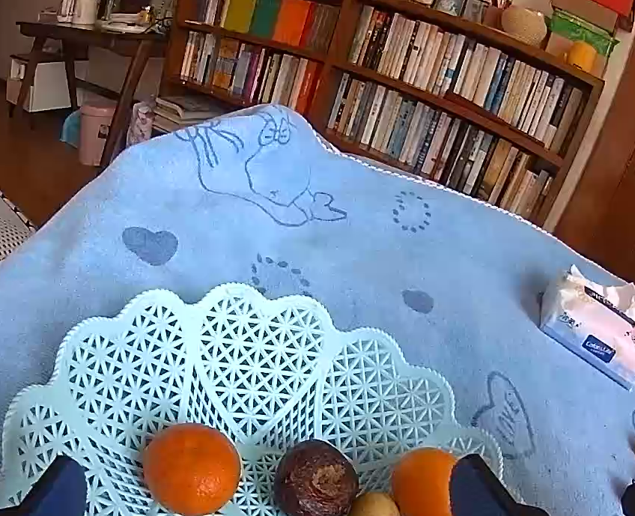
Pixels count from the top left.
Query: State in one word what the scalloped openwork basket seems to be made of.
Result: plastic
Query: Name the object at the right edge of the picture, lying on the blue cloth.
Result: a pack of tissues
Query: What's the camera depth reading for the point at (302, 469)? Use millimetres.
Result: 183
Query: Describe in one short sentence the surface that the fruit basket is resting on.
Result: It rests on a soft blue blanket with printed hearts and drawings.
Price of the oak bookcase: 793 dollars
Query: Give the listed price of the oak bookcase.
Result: 793 dollars
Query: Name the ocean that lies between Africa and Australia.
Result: the Indian Ocean
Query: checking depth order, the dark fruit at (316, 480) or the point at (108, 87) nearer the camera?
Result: dark fruit at (316, 480)
